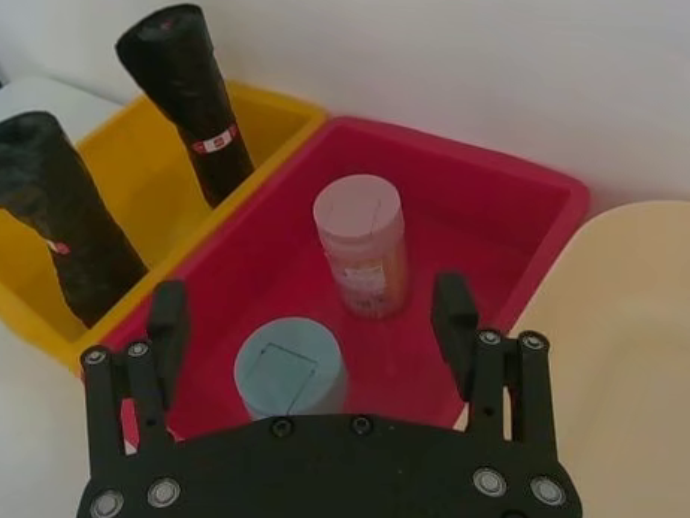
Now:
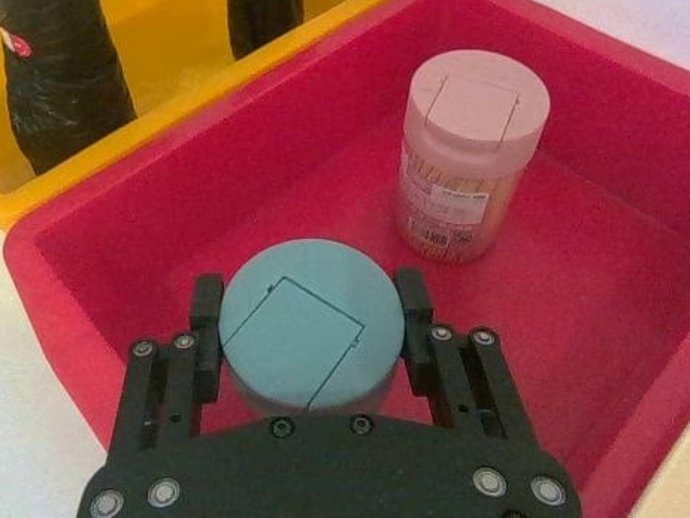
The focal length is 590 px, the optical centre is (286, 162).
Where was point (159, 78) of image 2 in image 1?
[159, 235]
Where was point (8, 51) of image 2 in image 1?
[54, 253]
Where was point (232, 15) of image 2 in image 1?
[200, 180]
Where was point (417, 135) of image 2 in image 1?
[325, 241]
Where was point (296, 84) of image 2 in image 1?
[247, 223]
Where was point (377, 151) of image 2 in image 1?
[322, 251]
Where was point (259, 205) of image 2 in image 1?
[245, 310]
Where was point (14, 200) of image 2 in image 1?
[80, 345]
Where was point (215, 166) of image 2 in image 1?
[206, 291]
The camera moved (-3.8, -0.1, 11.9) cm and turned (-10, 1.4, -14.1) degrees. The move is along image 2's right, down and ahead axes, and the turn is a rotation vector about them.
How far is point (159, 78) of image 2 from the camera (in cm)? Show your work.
In image 1: (159, 235)
Lens distortion: small
With the camera's turn undone = (159, 235) rotated by (10, -1.4, 14.1) degrees = (143, 98)
Disparity in y = 98 - 78 = 20 px
Pixels from centre = 98 - 162 = -64 px
Depth = (focal length * move down - pixels from centre * move ahead) / disparity = (590 * (-0.1) - (-64) * 11.9) / 20 = (-59 - (-761.6)) / 20 = 702.6 / 20 = 35.1 cm
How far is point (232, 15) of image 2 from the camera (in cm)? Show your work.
In image 1: (200, 180)
Lens distortion: small
With the camera's turn undone = (200, 180) rotated by (10, -1.4, 14.1) degrees = (195, 54)
Disparity in y = 54 - 15 = 39 px
Pixels from centre = 54 - 162 = -108 px
Depth = (focal length * move down - pixels from centre * move ahead) / disparity = (590 * (-0.1) - (-108) * 11.9) / 39 = (-59 - (-1285.2)) / 39 = 1226.2 / 39 = 31.4 cm
